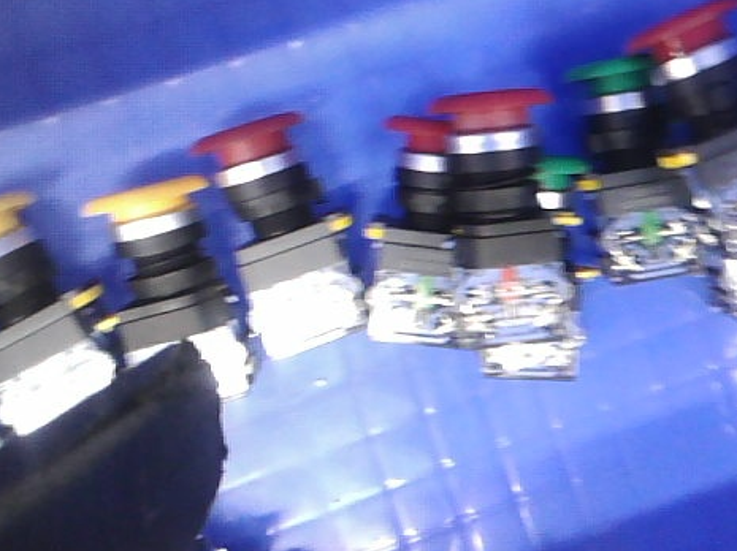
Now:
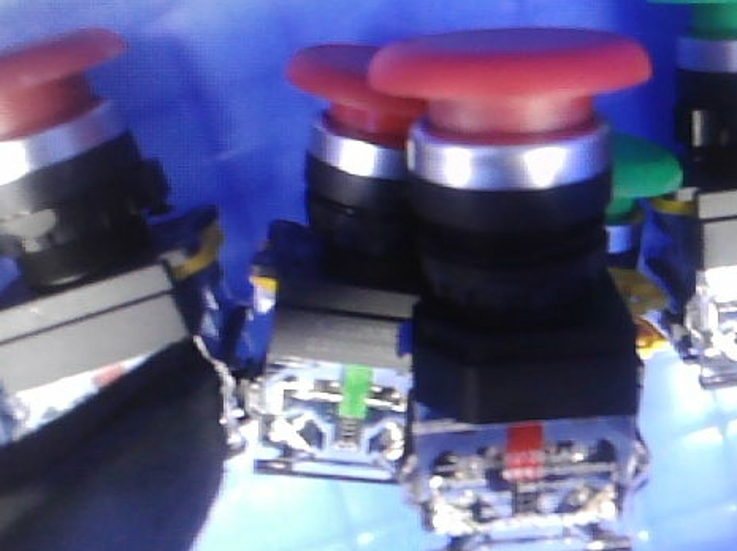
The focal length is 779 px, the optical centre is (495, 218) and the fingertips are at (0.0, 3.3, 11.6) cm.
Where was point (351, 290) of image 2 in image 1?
[421, 234]
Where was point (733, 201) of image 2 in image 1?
[615, 178]
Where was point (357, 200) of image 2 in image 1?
[422, 184]
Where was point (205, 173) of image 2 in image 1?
[336, 192]
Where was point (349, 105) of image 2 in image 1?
[416, 133]
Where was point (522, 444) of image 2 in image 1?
[507, 279]
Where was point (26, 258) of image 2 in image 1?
[258, 221]
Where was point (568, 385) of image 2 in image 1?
[529, 246]
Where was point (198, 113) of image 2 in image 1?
[334, 159]
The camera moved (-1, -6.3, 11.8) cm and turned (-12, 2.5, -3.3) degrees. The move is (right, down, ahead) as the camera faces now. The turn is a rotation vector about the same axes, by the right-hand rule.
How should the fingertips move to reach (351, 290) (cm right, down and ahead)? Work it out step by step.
Match in image 1: (421, 234)
Lens distortion: small
Corrected for the turn = (421, 234) rotated by (12, -2.5, 3.3) degrees = (389, 63)
Disparity in y = 63 - 290 = -227 px
Pixels from centre = 63 - 218 = -155 px
Depth = (focal length * move down - pixels from centre * move ahead) / disparity = (779 * (-6.3) - (-155) * 11.8) / (-227) = (-4907.7 - (-1829)) / (-227) = -3078.7 / (-227) = 13.6 cm
Right of the camera = (x - centre x) * depth / focal length = (351 - 495) * 13.6 / 779 = -2.5 cm
Down from the camera = (y - centre y) * depth / focal length = (290 - 218) * 13.6 / 779 = 1.3 cm
From the fingertips = (right, down, depth) - fingertips = (-2.5, 1.3, 13.6) - (0.0, 3.3, 11.6) = (-2.5, -2.0, 2.0) cm
Between the fingers? no
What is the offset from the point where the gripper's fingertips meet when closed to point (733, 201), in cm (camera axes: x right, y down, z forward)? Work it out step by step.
Match in image 1: (615, 178)
Lens distortion: small
Corrected for the turn = (615, 178) rotated by (12, -2.5, 3.3) degrees = (591, 17)
Disparity in y = 17 - 201 = -184 px
Pixels from centre = 17 - 218 = -201 px
Depth = (focal length * move down - pixels from centre * move ahead) / disparity = (779 * (-6.3) - (-201) * 11.8) / (-184) = (-4907.7 - (-2371.8)) / (-184) = -2535.9 / (-184) = 13.8 cm
Right of the camera = (x - centre x) * depth / focal length = (733 - 495) * 13.8 / 779 = 4.2 cm
Down from the camera = (y - centre y) * depth / focal length = (201 - 218) * 13.8 / 779 = -0.3 cm
From the fingertips = (right, down, depth) - fingertips = (4.2, -0.3, 13.8) - (0.0, 3.3, 11.6) = (4.2, -3.6, 2.2) cm
Between the fingers? no
